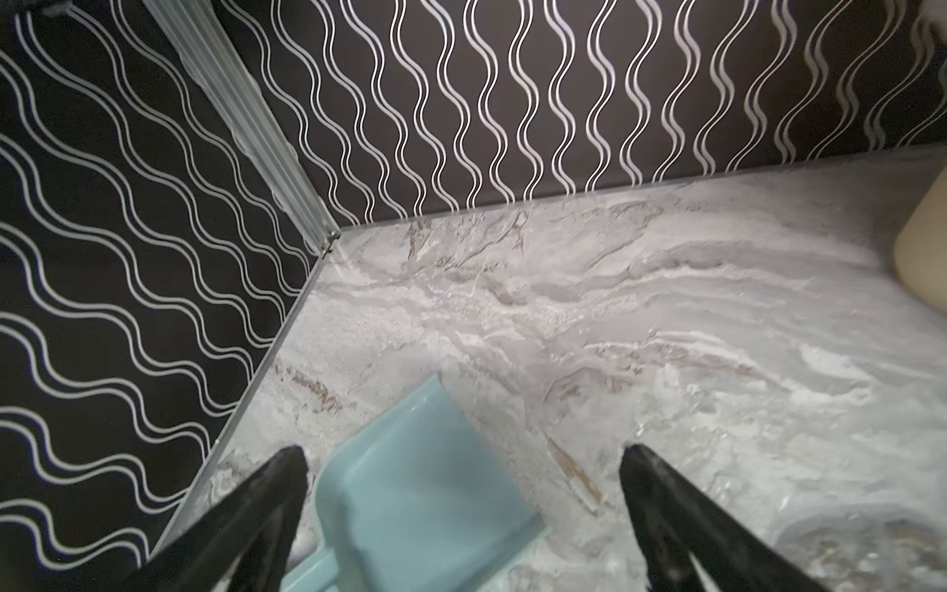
the pale blue dustpan at (410, 487) lateral position vs fingertips: Left 3.7 centimeters
fingertip advance needed to reach the pale blue dustpan at (410, 487): 8.5 centimeters
EE vertical move in image to aim at the pale blue dustpan at (410, 487): Down
